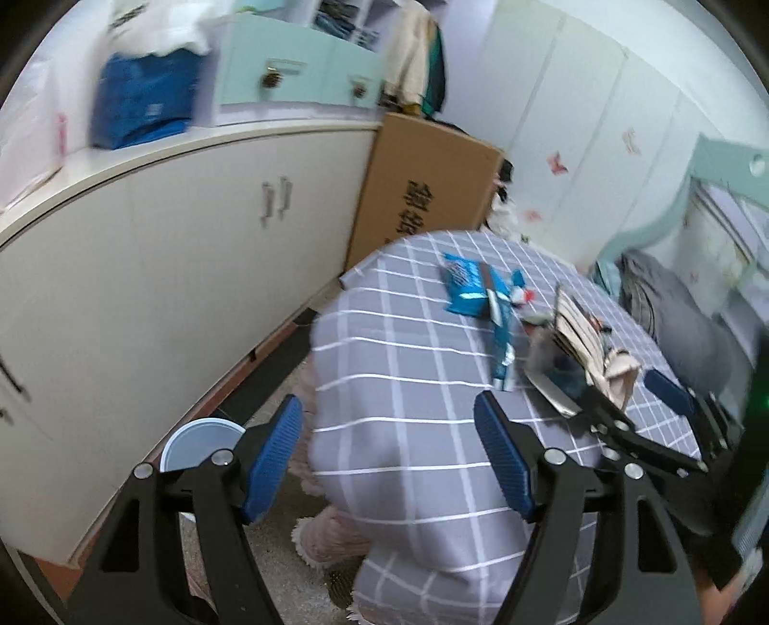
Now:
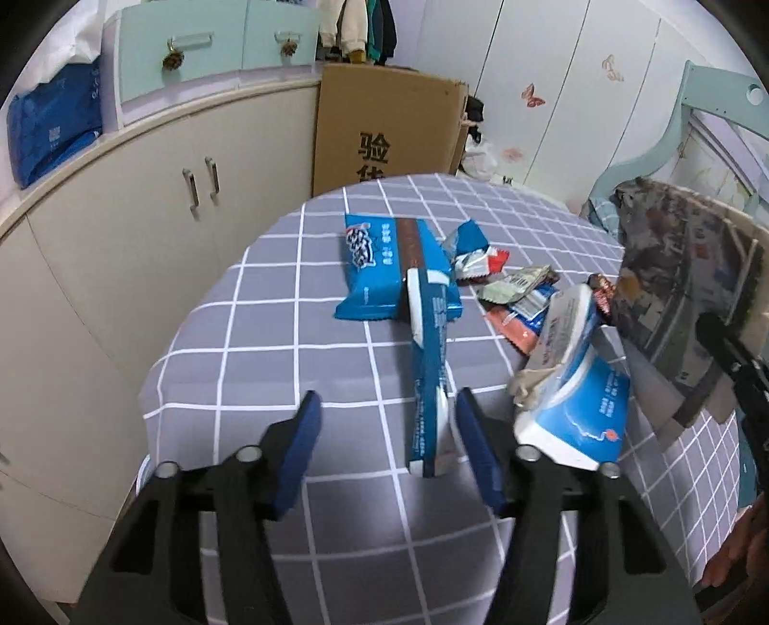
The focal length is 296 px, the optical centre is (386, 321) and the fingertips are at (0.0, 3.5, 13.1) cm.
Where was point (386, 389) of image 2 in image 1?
[477, 349]
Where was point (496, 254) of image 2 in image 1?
[526, 291]
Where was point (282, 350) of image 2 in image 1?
[420, 321]
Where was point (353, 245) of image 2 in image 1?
[455, 273]
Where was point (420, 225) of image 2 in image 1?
[490, 268]
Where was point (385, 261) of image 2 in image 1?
[475, 284]
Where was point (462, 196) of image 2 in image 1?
[503, 253]
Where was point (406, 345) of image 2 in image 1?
[485, 331]
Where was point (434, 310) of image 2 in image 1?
[504, 310]
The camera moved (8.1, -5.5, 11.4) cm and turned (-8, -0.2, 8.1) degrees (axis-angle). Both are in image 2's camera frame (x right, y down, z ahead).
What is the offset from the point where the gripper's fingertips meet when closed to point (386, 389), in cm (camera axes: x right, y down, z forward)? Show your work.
Same point in image 1: (477, 349)
Lens distortion: small
Without the rotation = (477, 349) rotated by (8, 0.2, -8.1) degrees = (478, 295)
Disparity in y = 295 - 389 = -94 px
Pixels from centre = 295 - 321 = -26 px
Depth = (focal length * move down - pixels from centre * move ahead) / disparity = (296 * (-5.5) - (-26) * 11.4) / (-94) = (-1628 - (-296.4)) / (-94) = -1331.6 / (-94) = 14.2 cm
Right of the camera = (x - centre x) * depth / focal length = (386 - 386) * 14.2 / 296 = 0.0 cm
Down from the camera = (y - centre y) * depth / focal length = (389 - 321) * 14.2 / 296 = 3.3 cm
Offset = (right, down, depth) - fingertips = (0.0, 3.3, 14.2) - (0.0, 3.5, 13.1) = (0.0, -0.2, 1.1) cm
Would closing now pinch that exact spot? maybe
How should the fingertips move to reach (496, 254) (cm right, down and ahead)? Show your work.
Same point in image 1: (526, 291)
Lens distortion: too large to triangulate
Depth ~ 21.6 cm
Right of the camera ~ 8.6 cm
Down from the camera ~ -5.3 cm
Offset = (right, down, depth) - fingertips = (8.6, -5.3, 21.6) - (0.0, 3.5, 13.1) = (8.6, -8.8, 8.5) cm
Would closing now pinch that exact spot? no
